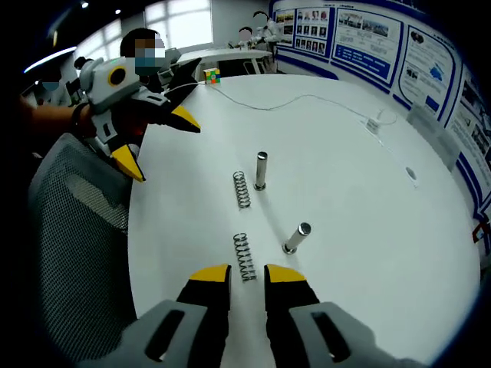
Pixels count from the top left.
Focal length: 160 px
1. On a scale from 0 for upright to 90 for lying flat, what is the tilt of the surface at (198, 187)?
90°.
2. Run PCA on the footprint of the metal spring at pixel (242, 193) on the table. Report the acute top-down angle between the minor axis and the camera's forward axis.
78°.
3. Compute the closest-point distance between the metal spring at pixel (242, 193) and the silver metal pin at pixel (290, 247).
6.5 cm.
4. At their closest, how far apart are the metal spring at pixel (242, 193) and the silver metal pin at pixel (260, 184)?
1.0 cm.
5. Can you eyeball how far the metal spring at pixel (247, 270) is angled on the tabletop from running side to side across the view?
77°.
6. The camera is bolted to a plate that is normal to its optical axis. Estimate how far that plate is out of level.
38°.
